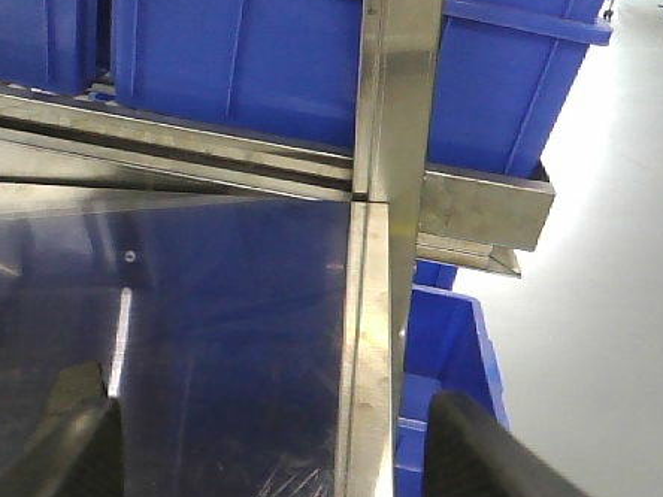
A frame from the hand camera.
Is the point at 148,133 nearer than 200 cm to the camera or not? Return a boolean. true
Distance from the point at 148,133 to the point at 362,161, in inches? 8.6 in
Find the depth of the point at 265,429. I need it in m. 0.434 m
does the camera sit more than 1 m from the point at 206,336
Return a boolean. false
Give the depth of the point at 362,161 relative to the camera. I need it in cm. 69.0 cm
